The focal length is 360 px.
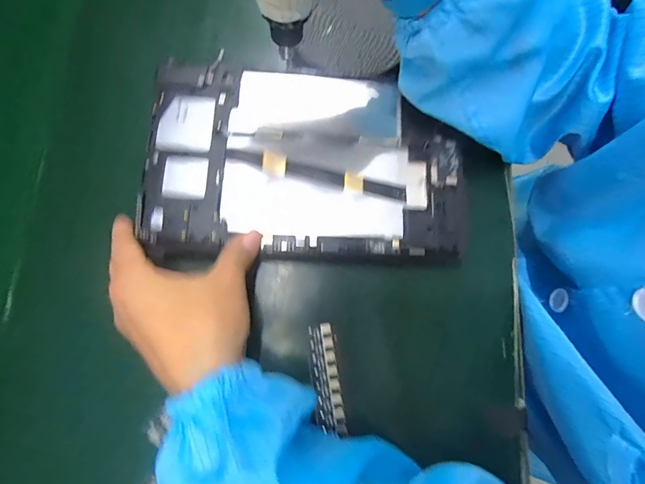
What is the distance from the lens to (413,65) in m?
0.26

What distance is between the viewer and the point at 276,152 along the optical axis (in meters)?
0.28

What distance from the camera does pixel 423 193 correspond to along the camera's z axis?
287 mm

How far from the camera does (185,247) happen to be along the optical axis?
0.27 meters

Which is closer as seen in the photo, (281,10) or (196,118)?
(281,10)

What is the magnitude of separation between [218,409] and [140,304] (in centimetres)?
7.3

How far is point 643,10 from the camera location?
231 millimetres

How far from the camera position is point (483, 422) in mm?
277

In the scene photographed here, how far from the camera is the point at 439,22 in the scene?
0.739ft

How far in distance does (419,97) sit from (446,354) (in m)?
0.20

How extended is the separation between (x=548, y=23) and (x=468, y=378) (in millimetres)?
258

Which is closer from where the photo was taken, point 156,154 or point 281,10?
point 281,10

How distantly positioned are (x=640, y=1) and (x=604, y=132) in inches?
3.19

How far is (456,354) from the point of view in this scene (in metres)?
0.29

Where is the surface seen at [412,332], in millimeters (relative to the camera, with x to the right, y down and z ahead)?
(73, 74, 298)

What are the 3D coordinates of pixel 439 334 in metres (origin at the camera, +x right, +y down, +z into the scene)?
(0.096, 0.076, 0.298)

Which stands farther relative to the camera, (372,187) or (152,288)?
(372,187)

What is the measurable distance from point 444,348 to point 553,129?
0.19 meters

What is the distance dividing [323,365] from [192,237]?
13.5 centimetres

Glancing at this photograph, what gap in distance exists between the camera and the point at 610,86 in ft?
0.84

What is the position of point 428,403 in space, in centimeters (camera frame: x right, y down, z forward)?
(8.3, 12.6, 28.2)
